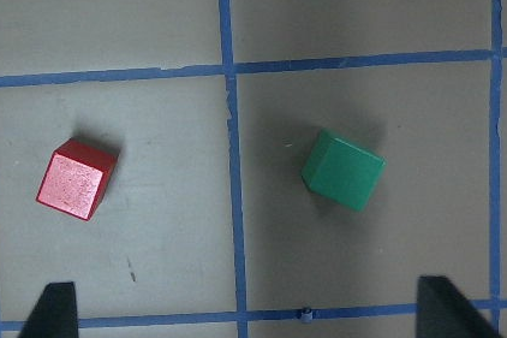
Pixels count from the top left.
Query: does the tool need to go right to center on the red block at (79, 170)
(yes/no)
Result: No.
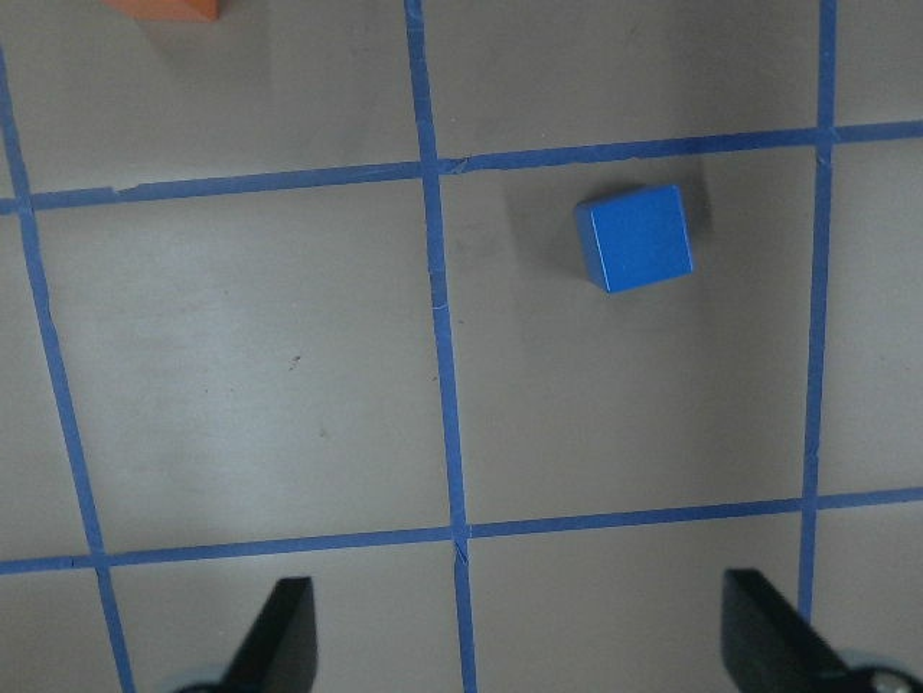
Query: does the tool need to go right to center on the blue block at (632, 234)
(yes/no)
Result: Yes.
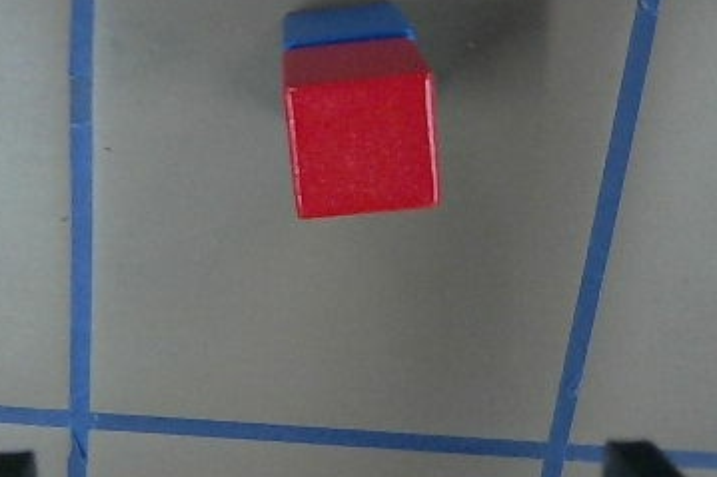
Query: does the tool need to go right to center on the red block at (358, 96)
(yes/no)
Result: Yes.
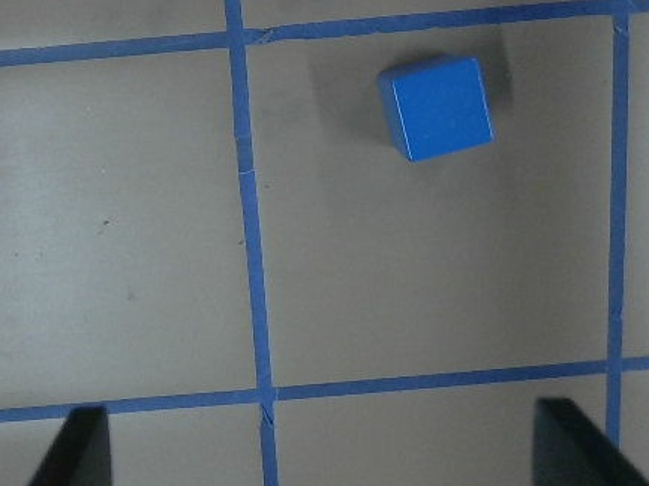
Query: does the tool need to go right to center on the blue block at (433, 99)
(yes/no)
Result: Yes.
